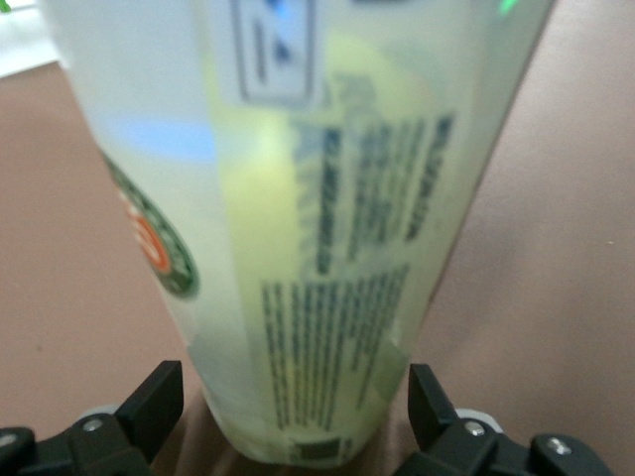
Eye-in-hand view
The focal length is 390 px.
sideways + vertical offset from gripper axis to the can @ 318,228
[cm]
1.0 centimeters to the right and 7.3 centimeters up.
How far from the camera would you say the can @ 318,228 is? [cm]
6.3 centimeters.
